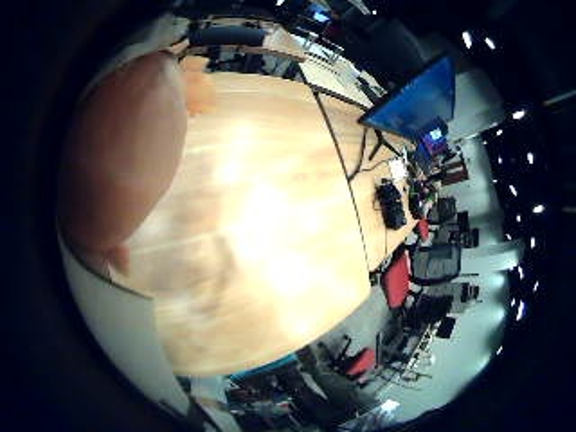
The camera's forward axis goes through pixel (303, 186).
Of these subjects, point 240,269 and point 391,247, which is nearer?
point 240,269

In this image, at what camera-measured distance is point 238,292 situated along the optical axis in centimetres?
19.6

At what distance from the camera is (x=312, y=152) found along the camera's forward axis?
336 mm

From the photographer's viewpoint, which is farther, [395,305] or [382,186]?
[395,305]

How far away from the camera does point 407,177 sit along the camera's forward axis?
0.763 m

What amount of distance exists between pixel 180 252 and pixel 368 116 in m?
0.543

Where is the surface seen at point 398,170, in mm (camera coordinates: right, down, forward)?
(594, -166, 695)

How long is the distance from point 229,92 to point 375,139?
0.691 meters

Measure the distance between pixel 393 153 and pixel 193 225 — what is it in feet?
3.236

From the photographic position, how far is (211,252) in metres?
0.193

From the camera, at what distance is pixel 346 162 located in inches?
18.39

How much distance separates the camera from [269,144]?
0.283 metres

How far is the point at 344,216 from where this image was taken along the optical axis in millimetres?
344

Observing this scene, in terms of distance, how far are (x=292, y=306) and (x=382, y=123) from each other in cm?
59.2

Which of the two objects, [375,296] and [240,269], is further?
[375,296]

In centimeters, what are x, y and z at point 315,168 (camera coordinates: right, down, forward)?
(3.9, -7.2, 33.1)

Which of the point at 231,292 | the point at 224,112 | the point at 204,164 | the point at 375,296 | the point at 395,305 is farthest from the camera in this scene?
the point at 375,296

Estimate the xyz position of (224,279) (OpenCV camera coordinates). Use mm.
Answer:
(-130, 141, 191)

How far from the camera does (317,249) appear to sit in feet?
0.944

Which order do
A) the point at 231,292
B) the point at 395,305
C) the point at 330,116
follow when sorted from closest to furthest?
the point at 231,292 < the point at 330,116 < the point at 395,305

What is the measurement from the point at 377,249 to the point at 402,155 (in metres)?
0.722

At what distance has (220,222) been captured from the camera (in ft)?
0.691

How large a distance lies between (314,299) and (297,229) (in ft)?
0.547
